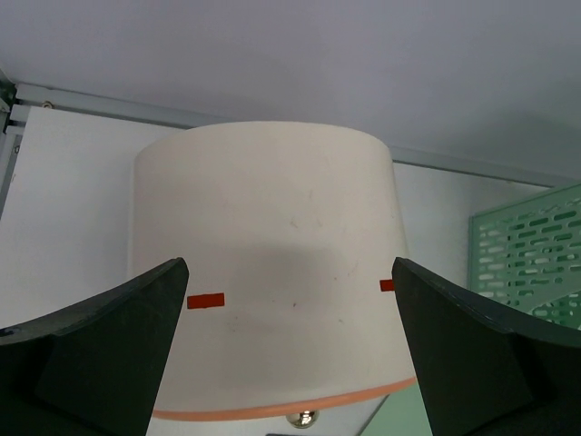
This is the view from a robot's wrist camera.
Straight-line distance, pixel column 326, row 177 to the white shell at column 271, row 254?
0.058 metres

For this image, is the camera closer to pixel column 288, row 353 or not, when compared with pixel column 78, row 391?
no

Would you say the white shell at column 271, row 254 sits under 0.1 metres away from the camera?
no

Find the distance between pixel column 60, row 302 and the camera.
0.387 metres

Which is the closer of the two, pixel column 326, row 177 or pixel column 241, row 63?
pixel column 326, row 177

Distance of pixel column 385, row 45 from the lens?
0.349 metres

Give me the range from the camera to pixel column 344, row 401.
0.186 metres

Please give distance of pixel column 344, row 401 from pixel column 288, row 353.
0.039 metres

